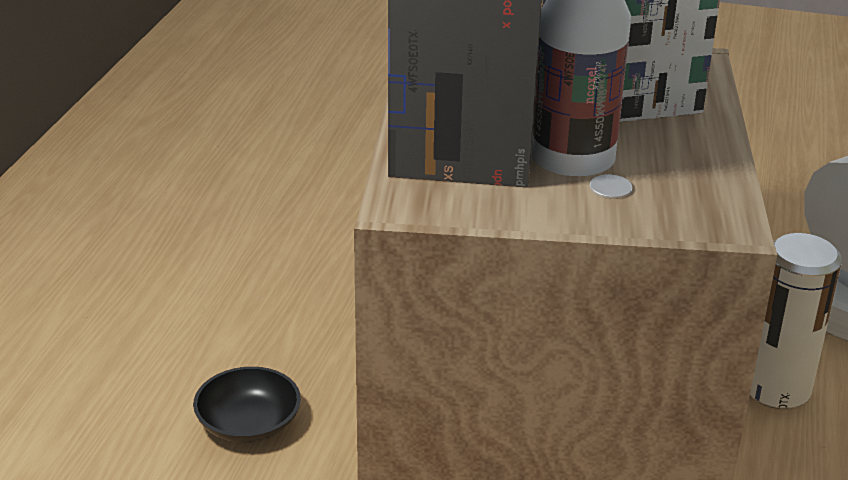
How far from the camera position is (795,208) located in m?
1.281

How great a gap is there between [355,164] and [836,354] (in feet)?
1.654

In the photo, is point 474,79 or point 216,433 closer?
point 474,79

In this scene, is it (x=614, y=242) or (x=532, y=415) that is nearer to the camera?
(x=614, y=242)

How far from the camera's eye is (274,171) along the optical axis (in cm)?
132.3

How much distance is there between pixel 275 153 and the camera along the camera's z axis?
4.440 ft

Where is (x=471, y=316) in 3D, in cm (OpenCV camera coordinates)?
(2.8, 4.6, 79.6)

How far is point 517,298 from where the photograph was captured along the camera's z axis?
2.580 feet

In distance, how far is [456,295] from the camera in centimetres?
78.9

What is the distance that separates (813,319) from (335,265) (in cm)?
42.1

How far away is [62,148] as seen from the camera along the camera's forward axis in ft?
4.444

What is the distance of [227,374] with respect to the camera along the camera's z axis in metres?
1.027

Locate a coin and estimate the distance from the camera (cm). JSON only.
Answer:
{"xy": [611, 186], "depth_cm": 81.0}

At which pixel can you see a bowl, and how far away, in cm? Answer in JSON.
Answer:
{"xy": [247, 403], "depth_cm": 102.4}

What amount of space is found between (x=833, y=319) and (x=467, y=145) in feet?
1.484

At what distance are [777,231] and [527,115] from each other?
540mm

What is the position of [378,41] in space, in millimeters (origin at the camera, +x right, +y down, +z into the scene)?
(-54, -235, 1579)

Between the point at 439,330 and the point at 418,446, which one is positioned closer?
the point at 439,330

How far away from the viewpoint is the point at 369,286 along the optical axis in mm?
791
